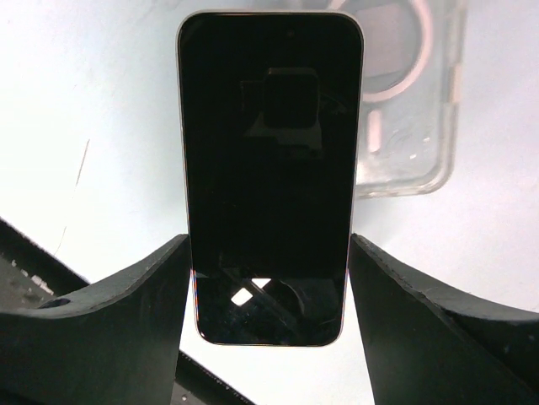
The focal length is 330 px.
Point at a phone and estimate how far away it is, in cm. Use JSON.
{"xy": [270, 80], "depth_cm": 13.0}
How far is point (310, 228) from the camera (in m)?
0.149
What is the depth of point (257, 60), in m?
0.128
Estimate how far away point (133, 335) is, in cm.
8.5
